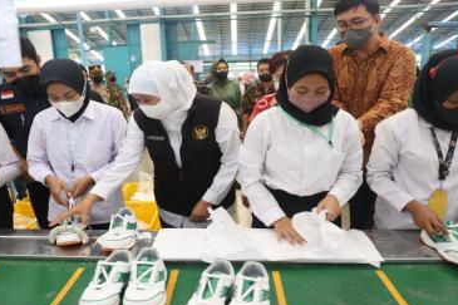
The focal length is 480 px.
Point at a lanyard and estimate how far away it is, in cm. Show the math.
Pixel: (72, 142)
Opposite edges: (67, 119), (73, 173)
Size in the image = √((73 - 67)² + (173 - 119)²) = 54 px
Real size ≈ 22.4 cm
Distance from the camera = focal length × real size / size in the image = 480 × 22.4 / 54 = 199.1 cm
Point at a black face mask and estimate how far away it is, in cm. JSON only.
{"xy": [457, 117], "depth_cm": 165.8}
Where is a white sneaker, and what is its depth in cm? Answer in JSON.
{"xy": [250, 301], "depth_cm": 130.1}
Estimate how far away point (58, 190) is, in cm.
188.4
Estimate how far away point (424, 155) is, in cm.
171.5
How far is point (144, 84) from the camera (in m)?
1.835
